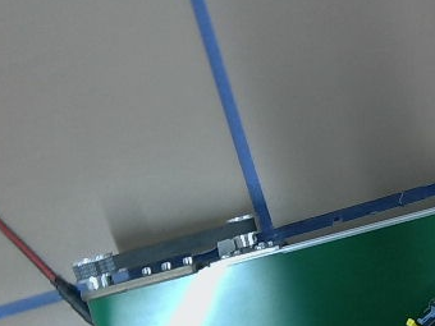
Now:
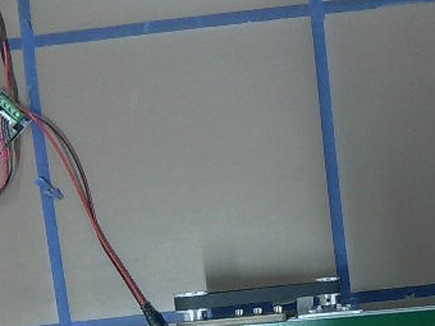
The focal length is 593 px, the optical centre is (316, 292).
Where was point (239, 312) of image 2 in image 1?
[147, 271]
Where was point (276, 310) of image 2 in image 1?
[186, 261]
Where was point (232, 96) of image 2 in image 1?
[100, 30]
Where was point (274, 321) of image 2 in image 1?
[184, 274]
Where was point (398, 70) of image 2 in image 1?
out of view
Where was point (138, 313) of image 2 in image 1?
[50, 289]
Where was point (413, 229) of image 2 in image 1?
[329, 147]
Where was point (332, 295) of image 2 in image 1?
[248, 235]
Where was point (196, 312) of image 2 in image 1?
[99, 279]
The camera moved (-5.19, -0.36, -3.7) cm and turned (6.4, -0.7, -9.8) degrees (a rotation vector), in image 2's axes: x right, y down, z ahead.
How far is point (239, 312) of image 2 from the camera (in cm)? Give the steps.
In image 1: (147, 271)
Lens distortion: small
Corrected for the turn = (147, 271) rotated by (-6.4, 0.7, 9.8) degrees = (155, 309)
Disparity in x = 155 - 239 = -84 px
Pixels from centre = 155 - 316 = -161 px
Depth = (focal length · move right - pixels from centre · move ahead) / disparity = (593 · (-5.19) - (-161) · (-3.7)) / (-84) = (-3077.67 - 595.7) / (-84) = -3673.37 / (-84) = 43.7 cm
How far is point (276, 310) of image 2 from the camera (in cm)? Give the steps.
In image 1: (186, 261)
Lens distortion: small
Corrected for the turn = (186, 261) rotated by (-6.4, 0.7, 9.8) degrees = (195, 306)
Disparity in x = 195 - 276 = -81 px
Pixels from centre = 195 - 316 = -121 px
Depth = (focal length · move right - pixels from centre · move ahead) / disparity = (593 · (-5.19) - (-121) · (-3.7)) / (-81) = (-3077.67 - 447.7) / (-81) = -3525.37 / (-81) = 43.5 cm
